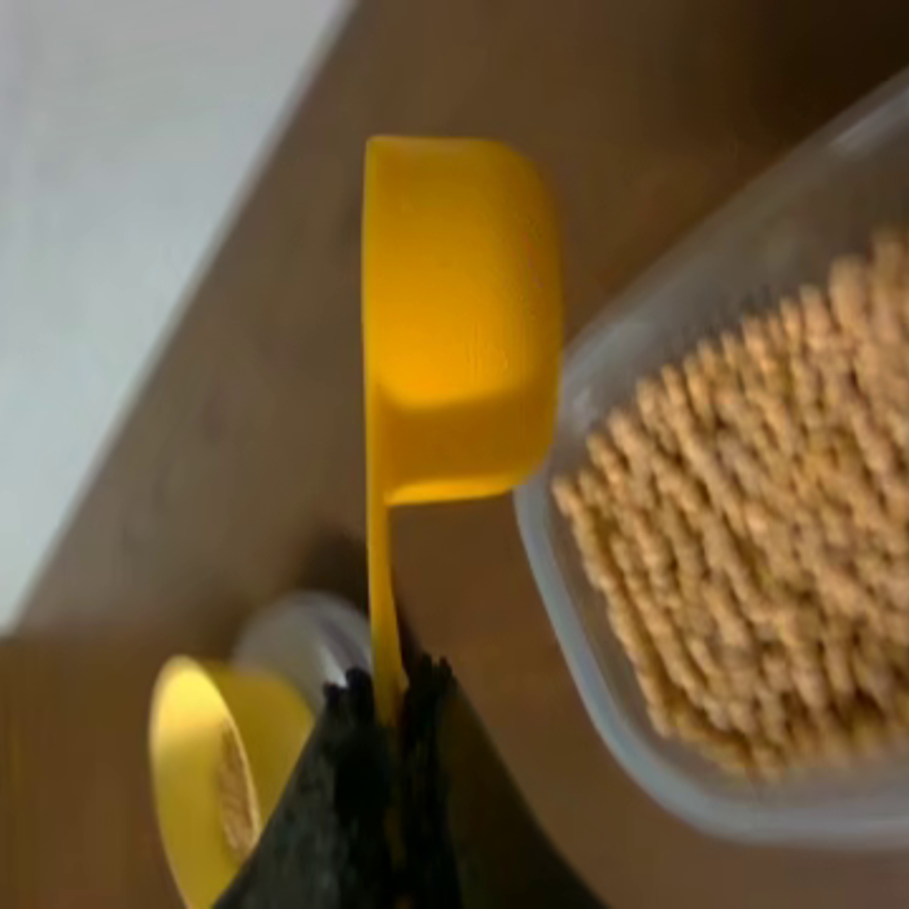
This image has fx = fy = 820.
If the gripper were to line up with the bright yellow scoop at pixel 463,238, would it shift left or right?
=> right
Work out whether, in its camera frame, the gripper shifts up or down to point straight at the pale yellow bowl at pixel 188,753.
=> down
Is the pale yellow bowl at pixel 188,753 leftwards compared to the claw? (Y/N)
=> Y
